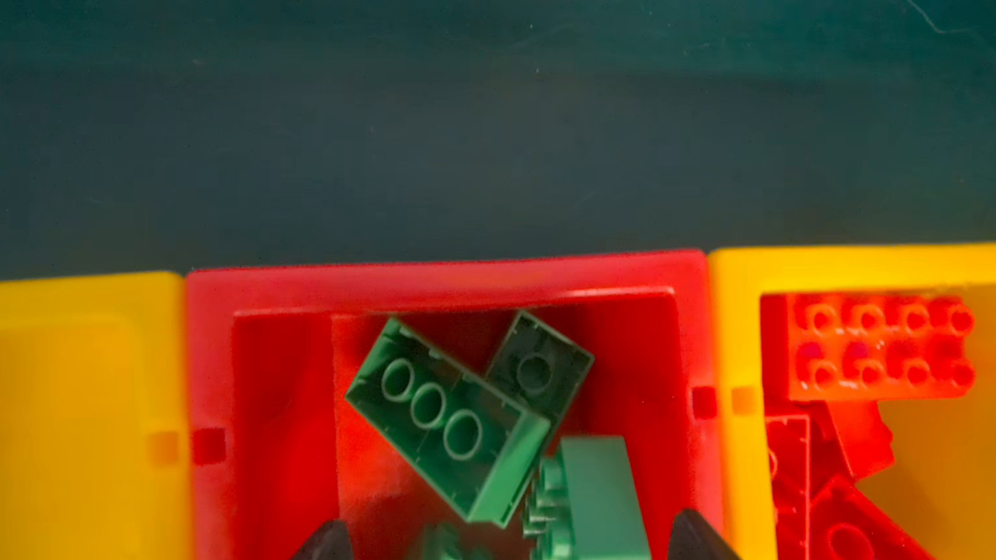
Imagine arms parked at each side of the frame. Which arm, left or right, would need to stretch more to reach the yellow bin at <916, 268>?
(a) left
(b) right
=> (a)
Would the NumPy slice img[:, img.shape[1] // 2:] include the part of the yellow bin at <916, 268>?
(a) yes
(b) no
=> (a)
